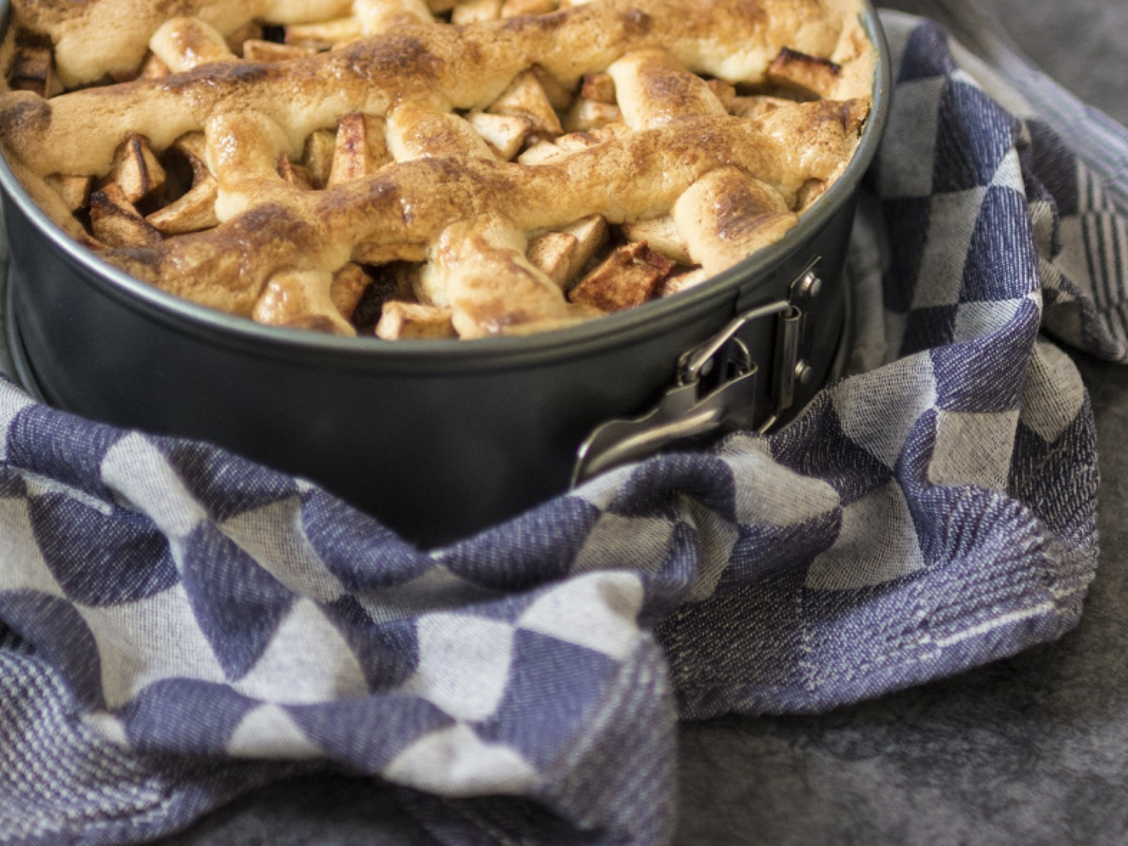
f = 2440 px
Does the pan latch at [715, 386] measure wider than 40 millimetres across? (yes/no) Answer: No
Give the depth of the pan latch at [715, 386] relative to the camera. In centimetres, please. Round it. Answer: The depth is 60 centimetres.
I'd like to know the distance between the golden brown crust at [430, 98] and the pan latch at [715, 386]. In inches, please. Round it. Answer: About 4 inches.
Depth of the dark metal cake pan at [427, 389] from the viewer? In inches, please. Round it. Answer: 23 inches.
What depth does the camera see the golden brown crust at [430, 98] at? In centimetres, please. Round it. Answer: That's 64 centimetres.
